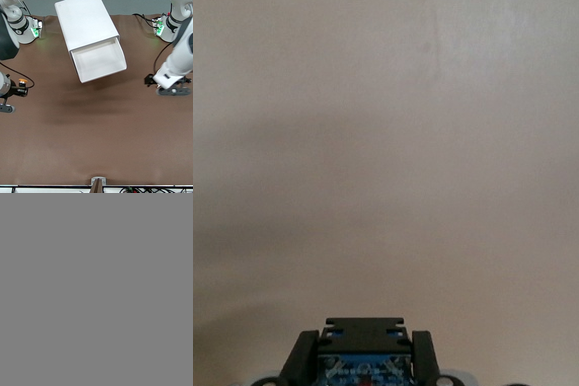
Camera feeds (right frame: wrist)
nearer to lens (the spot at pixel 345,290 / the spot at pixel 382,41) = spot at pixel 382,41
nearer to lens (the spot at pixel 194,103 / the spot at pixel 305,356) = spot at pixel 305,356
depth of the spot at pixel 397,176 (millimetres) = 452
the spot at pixel 404,241 z-depth (millimetres) = 474
distance from camera to the spot at pixel 422,261 (millimetres) = 481
3D dist the spot at pixel 382,41 to the spot at pixel 345,290 (millimetres) = 293
